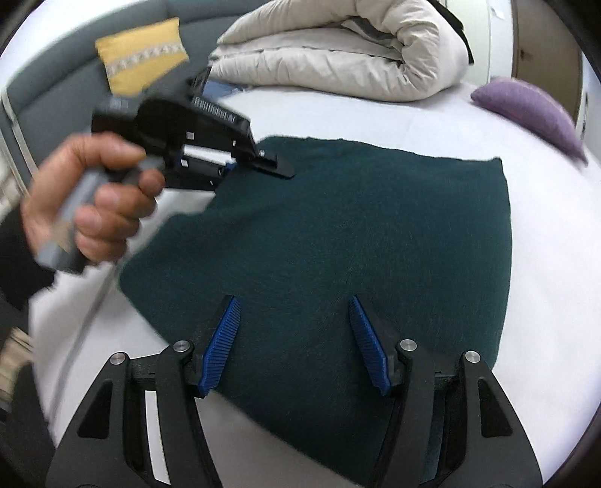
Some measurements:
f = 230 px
From the camera, how far is the dark teal fleece cloth at pixel (338,233) (m)? Roughly is fine. Digits only. 0.15
The rolled beige duvet at pixel (338,49) is less than 0.8 m from camera, true? Write 1 for yes and 0 for no. 1
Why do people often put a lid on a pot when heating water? A lid keeps the heat in, so the water boils sooner.
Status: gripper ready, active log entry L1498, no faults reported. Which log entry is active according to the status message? L1498
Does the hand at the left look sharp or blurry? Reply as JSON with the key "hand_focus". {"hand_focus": "blurry"}
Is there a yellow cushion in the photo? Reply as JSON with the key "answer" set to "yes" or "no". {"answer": "yes"}
Distance of the point at (263,232) from the lens (m)? Roughly is fine. Digits only. 0.16
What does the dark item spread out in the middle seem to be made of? Soft fabric
